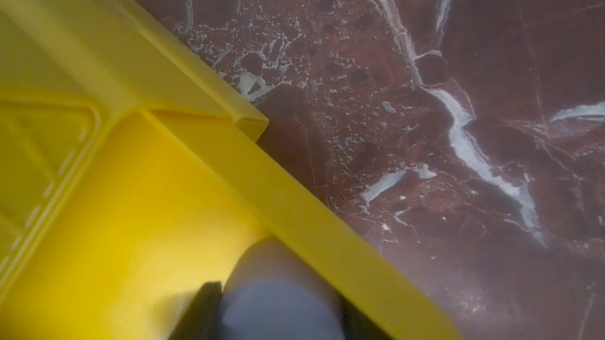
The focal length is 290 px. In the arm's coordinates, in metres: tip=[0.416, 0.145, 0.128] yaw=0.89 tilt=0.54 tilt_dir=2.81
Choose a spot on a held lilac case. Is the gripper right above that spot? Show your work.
Held lilac case: pixel (282, 337)
Going straight down, the gripper lands at: (279, 296)
Gap right in the picture ≈ 0.004 m
Gap up in the picture ≈ -0.002 m
Picture right, in the arm's axes = (cos(yaw), sin(yaw)) = (cos(0.89), sin(0.89)) = (0.629, 0.777)
Picture up, in the arm's axes = (-sin(yaw), cos(yaw)) = (-0.777, 0.629)
Move = gap right * picture right + gap up * picture up = 0.004 * (0.629, 0.777) + (-0.002) * (-0.777, 0.629) = (0.004, 0.002) m
New position = tip + move = (0.416, 0.145) + (0.004, 0.002) = (0.420, 0.147) m
Length of the move = sqrt(0.004^2 + 0.002^2) = 0.004 m
Lined up (within 0.02 m)? 0.004 < 0.02, so yes
